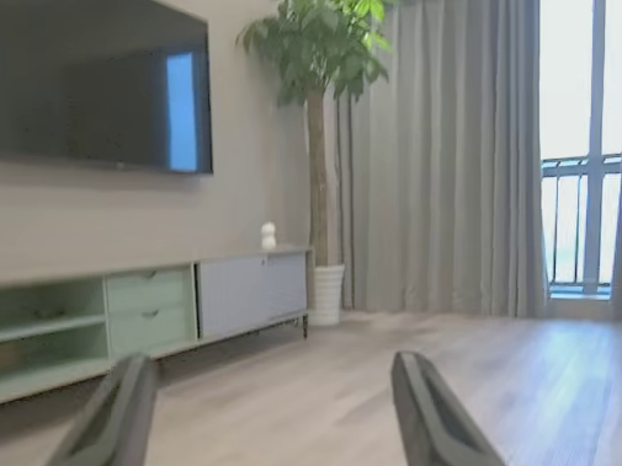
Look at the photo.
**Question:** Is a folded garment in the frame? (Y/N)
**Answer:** N

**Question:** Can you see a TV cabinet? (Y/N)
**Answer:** Y

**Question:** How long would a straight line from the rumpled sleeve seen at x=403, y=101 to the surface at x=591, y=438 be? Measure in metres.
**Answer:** I can't tell, because I don't see any rumpled sleeve.

